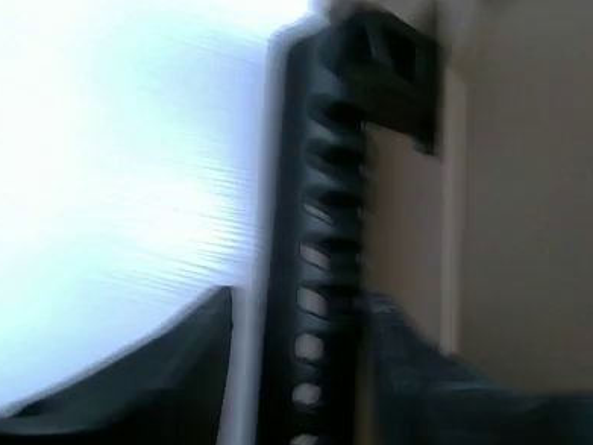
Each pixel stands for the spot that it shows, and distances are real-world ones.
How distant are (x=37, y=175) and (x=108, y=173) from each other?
0.051m

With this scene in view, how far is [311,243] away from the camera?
136mm

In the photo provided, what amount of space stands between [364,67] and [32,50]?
0.402 meters

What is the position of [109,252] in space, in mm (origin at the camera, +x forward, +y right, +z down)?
(443, -137, 22)

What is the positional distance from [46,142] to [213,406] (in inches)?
15.38

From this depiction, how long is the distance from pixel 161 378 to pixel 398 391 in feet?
0.114

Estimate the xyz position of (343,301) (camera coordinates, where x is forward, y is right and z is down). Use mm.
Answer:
(135, 11, 18)

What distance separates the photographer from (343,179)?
0.139 m

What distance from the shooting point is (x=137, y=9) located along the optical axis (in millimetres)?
483

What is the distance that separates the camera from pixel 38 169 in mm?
448

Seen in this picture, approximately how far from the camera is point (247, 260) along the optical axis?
0.461m

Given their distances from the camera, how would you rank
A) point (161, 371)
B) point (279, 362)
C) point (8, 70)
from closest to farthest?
1. point (161, 371)
2. point (279, 362)
3. point (8, 70)

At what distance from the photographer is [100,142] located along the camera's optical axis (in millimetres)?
458

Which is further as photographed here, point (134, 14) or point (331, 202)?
point (134, 14)

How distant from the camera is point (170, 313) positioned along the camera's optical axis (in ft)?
1.460

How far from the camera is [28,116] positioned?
456mm

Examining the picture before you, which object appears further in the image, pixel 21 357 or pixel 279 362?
pixel 21 357

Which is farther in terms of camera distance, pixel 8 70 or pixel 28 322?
pixel 8 70

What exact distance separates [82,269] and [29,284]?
3.8 centimetres

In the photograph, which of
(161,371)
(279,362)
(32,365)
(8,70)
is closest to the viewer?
(161,371)

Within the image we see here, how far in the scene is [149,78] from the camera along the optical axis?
0.474 metres

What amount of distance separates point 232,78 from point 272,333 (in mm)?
379

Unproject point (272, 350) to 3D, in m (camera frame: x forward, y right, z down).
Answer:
(0.133, -0.005, 0.028)
